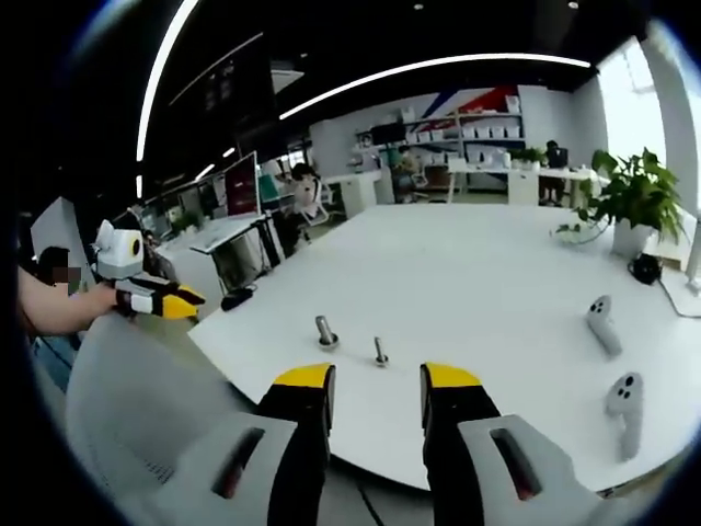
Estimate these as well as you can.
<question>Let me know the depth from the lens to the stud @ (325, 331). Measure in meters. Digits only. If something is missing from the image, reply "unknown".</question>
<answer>0.378</answer>
